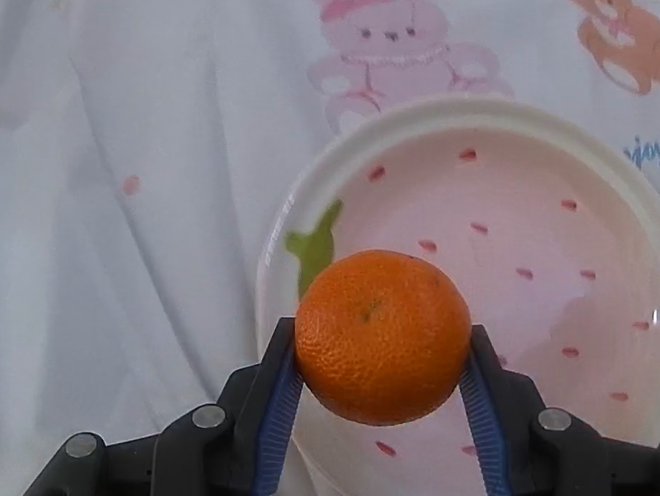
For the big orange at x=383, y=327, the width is 4.1 cm.
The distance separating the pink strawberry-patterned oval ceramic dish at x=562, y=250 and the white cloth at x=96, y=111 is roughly 25.4 cm.
